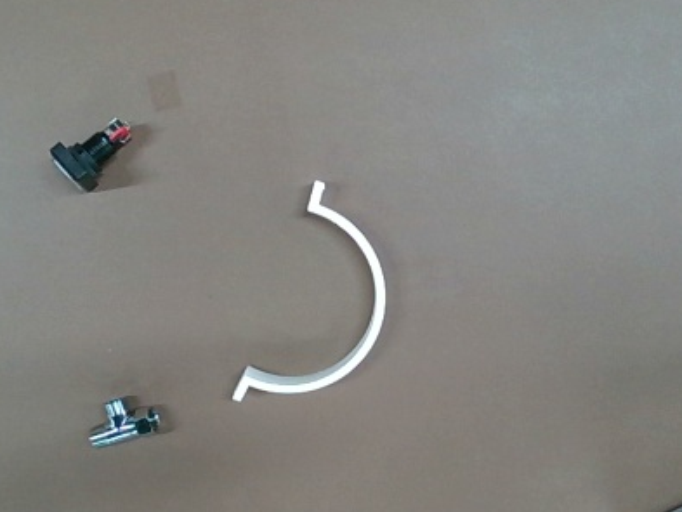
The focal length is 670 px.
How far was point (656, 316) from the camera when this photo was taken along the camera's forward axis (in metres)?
0.573

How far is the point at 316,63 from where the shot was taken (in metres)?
0.556

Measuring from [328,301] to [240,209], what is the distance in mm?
107

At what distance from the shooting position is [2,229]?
559mm

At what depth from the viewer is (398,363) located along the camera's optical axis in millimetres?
572

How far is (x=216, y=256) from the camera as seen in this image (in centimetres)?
56.4

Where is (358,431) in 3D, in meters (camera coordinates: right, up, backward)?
(0.015, -0.152, -0.575)

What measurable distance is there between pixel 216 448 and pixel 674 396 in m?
0.393

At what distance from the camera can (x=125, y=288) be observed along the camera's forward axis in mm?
564

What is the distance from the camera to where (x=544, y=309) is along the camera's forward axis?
57.2 centimetres

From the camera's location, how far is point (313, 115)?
0.558m

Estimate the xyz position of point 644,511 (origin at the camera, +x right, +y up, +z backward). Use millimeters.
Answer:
(263, -221, -584)

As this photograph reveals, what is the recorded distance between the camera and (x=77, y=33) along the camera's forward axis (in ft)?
1.804

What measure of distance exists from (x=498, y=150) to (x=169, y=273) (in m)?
0.291

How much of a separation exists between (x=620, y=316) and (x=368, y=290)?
0.210 m

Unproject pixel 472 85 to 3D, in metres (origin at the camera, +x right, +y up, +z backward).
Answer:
(0.105, 0.136, -0.560)

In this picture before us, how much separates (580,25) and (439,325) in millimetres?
264

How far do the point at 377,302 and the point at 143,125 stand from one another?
24.3 centimetres
